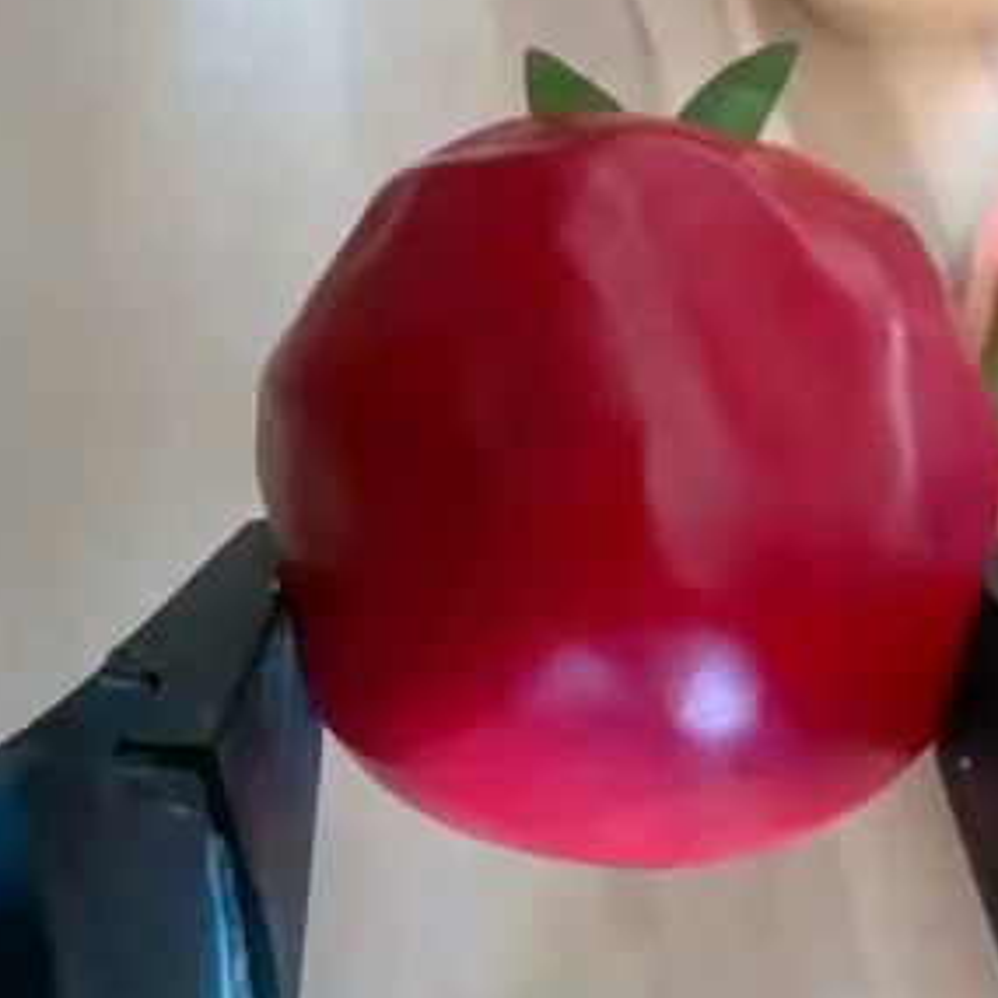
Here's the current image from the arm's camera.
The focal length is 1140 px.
The span of the red tomato at pixel (628, 418) from edge to edge is 6cm.
